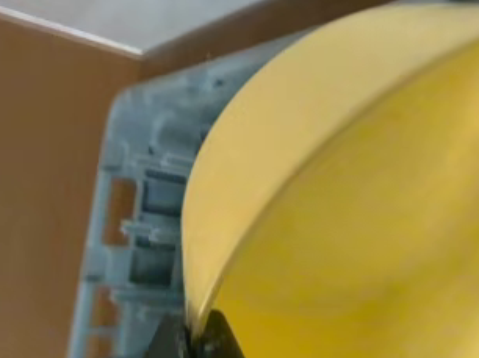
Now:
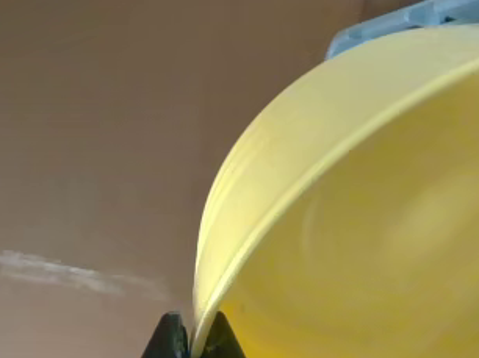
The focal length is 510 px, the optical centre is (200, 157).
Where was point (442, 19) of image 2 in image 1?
[214, 83]
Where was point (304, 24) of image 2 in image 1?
[85, 82]
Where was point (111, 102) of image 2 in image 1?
out of view
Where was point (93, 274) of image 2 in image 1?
out of view
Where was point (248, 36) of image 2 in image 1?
[26, 93]
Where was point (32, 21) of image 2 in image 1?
out of view
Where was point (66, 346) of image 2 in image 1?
out of view
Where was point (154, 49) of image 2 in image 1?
out of view
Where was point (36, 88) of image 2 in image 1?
out of view
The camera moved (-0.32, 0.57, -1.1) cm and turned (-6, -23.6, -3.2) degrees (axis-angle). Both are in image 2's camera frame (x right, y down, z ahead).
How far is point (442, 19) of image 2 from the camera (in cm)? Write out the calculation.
Same point in image 1: (214, 83)
Lens distortion: small
With the camera's turn undone = (214, 83) rotated by (6, 23.6, 3.2) degrees = (449, 23)
Parallax in x = 449 − 442 = 7 px, too small to triangulate
Estimated depth ≈ 31.1 cm
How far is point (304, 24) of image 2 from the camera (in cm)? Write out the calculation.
Same point in image 1: (85, 82)
Lens distortion: small
With the camera's turn undone = (85, 82) rotated by (6, 23.6, 3.2) degrees = (304, 26)
Parallax in y = 26 − 24 = 2 px, too small to triangulate
Estimated depth ≈ 63.1 cm
